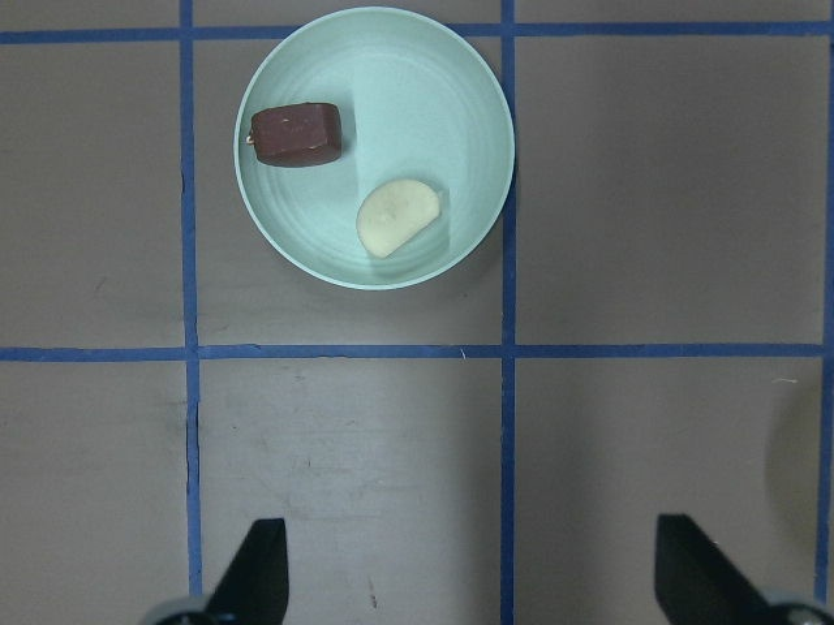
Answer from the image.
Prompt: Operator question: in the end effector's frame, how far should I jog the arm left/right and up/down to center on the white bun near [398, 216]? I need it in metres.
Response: The in-plane displacement from the gripper axis to the white bun near [398, 216] amounts to 0.028m to the left and 0.098m up.

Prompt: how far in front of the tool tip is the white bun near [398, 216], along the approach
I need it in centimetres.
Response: Looks like 27.1cm.

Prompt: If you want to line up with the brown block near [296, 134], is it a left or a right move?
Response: Should be left.

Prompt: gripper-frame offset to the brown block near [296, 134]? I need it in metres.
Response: Move 0.091m to the left, 0.147m up and 0.235m forward.

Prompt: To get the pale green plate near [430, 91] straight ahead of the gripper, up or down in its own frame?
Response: Go up.

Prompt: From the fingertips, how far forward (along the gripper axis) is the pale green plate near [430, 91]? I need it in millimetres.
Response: 276mm in the pointing direction.

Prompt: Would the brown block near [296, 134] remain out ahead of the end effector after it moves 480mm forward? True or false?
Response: false

